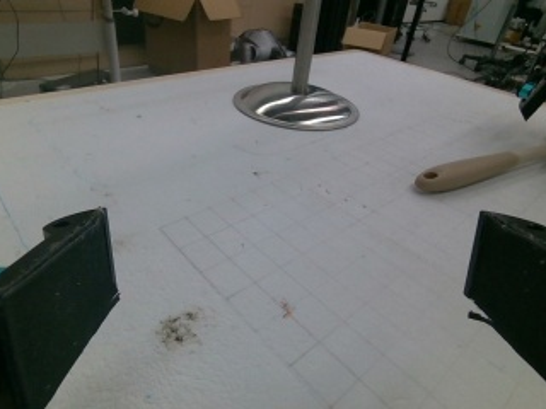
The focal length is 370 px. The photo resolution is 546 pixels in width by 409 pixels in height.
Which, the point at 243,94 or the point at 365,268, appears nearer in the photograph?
the point at 365,268

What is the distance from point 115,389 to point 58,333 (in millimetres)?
104

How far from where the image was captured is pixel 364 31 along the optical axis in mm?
2501

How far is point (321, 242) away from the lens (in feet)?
0.807

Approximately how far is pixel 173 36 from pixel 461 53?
9.590 ft

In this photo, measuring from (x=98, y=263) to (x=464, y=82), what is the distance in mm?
706

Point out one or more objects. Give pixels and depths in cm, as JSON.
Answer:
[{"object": "spoon", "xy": [488, 162], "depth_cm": 33.7}]

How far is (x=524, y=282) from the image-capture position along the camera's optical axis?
8.1 cm

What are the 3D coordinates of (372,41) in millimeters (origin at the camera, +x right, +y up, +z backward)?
(662, 1087, -2501)

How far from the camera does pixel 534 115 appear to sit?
535 millimetres

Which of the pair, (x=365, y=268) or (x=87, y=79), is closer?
(x=365, y=268)

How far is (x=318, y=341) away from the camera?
0.184m

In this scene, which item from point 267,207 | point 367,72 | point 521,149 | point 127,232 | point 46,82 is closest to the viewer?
point 127,232

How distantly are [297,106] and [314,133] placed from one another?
5.4 centimetres

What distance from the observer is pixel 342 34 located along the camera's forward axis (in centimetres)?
271.2

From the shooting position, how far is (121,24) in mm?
2295

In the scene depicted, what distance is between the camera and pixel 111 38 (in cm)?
179.2

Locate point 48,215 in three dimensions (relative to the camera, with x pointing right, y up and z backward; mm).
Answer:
(-147, -7, -234)
